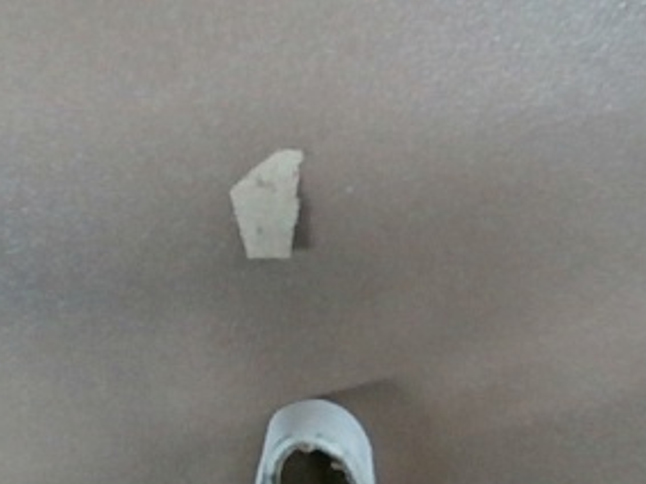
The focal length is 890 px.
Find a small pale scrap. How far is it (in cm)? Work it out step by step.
Location: (265, 197)
Edges: (260, 259), (268, 159)
Size in the image = √((268 − 260)² + (259 − 159)²) = 100 px
True size ≈ 1.6 cm
Distance from the camera = focal length × true size ÷ size in the image = 890 × 1.6 ÷ 100 = 14.2 cm
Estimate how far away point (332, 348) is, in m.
0.15
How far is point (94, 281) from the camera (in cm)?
14.8
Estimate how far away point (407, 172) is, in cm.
14.1
